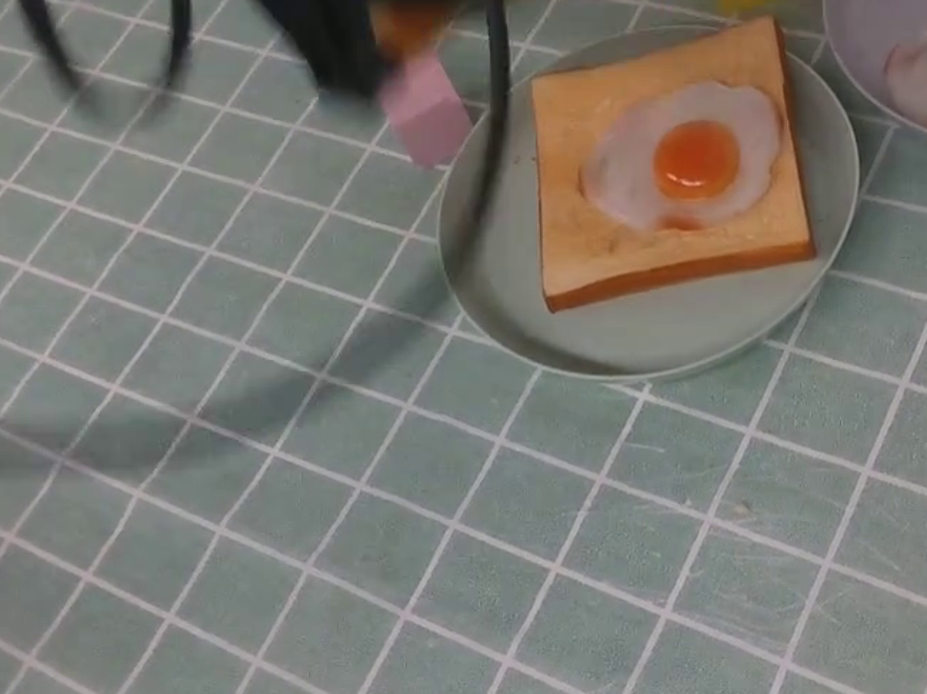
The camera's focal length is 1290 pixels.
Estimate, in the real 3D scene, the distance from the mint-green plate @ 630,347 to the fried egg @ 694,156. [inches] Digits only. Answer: 3.4
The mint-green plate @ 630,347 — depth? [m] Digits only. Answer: 0.559
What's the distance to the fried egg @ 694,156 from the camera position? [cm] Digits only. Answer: 56.1
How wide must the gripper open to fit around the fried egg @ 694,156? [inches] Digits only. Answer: 3.3
